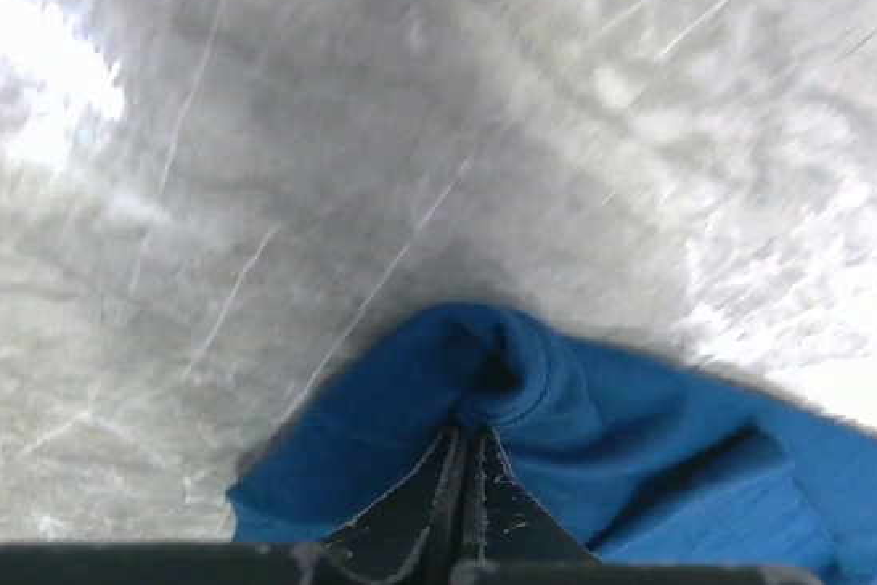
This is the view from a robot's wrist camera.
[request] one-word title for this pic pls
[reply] Cloth
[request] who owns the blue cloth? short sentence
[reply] I can't tell who owns it from the photo.
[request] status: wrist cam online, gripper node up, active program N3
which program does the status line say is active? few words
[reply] Program N3
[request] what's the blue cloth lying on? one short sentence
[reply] It's lying on a scratched, shiny grey surface.
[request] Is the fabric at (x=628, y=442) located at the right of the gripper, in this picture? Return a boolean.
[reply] True
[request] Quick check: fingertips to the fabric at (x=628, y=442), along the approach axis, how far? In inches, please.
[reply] 0.4
